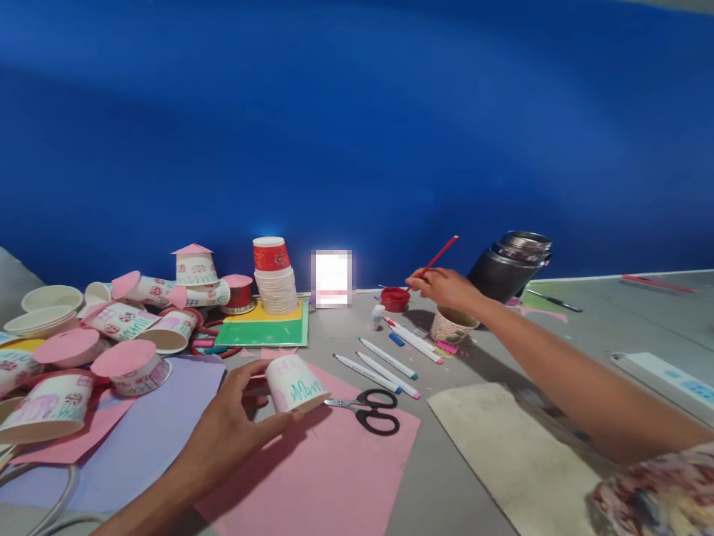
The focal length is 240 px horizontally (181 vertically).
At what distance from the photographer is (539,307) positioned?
23.65 inches

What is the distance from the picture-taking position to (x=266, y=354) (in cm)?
37.4

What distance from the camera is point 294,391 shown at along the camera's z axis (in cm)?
25.8

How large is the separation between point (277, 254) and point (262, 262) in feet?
0.108

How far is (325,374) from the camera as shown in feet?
1.177

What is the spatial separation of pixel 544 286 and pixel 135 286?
3.035ft

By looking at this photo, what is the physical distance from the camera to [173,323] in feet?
1.088

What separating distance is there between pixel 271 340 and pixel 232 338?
0.069m

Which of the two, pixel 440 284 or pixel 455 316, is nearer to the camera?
pixel 440 284

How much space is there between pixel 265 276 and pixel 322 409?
0.920ft

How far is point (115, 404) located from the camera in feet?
0.904

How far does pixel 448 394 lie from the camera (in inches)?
13.90

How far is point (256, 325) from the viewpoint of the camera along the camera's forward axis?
424 mm

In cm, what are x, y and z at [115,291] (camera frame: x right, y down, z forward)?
(-38.4, 4.9, 33.1)

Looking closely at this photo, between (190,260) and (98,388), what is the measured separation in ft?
0.861

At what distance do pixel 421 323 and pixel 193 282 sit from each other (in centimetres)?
43.8

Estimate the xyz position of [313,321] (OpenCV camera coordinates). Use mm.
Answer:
(-90, 145, 475)

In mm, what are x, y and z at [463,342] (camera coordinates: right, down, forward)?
(194, 185, 467)

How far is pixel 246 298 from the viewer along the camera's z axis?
0.448m
